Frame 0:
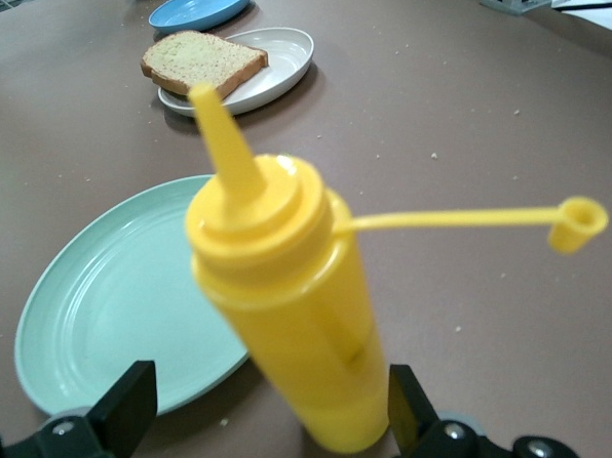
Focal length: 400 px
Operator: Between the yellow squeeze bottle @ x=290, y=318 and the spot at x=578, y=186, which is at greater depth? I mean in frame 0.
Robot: The spot at x=578, y=186
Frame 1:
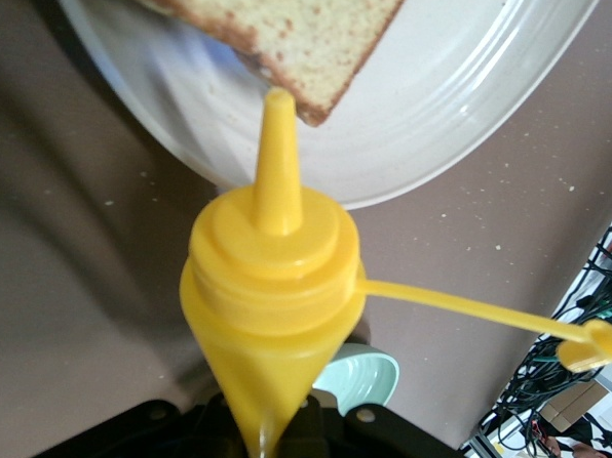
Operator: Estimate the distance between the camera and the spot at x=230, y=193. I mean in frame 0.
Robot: 9.3 cm
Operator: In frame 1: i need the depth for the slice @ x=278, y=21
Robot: 9.9 cm
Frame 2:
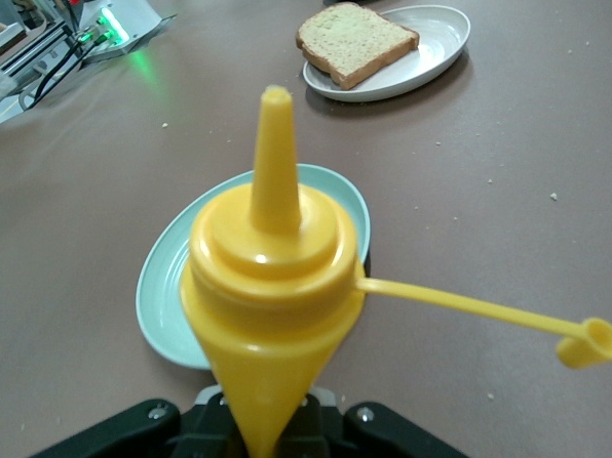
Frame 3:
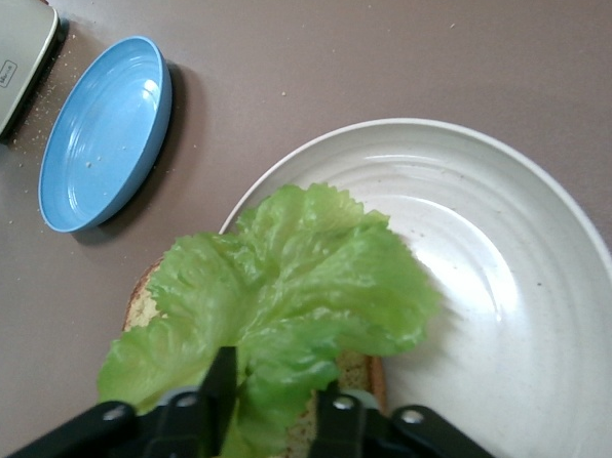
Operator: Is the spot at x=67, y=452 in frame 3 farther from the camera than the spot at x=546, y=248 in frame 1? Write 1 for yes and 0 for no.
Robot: 0
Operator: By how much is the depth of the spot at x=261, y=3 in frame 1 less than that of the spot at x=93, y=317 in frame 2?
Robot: 26.8 cm
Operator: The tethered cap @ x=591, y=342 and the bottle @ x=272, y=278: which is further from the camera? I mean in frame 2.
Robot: The tethered cap
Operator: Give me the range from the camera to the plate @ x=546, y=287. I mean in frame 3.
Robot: 15.2 cm
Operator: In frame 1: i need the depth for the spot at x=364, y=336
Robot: 31.8 cm
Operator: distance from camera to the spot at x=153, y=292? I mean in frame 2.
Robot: 32.8 cm
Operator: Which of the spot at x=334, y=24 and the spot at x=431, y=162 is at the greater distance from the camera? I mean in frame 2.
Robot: The spot at x=334, y=24
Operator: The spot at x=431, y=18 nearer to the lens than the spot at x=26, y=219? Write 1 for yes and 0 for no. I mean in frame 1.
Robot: 0
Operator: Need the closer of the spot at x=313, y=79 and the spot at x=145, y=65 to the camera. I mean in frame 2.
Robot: The spot at x=313, y=79
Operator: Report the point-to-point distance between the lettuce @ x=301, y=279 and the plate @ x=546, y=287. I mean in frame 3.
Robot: 9.4 cm
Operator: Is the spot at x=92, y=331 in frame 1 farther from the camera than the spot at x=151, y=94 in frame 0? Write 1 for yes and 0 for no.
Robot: 0
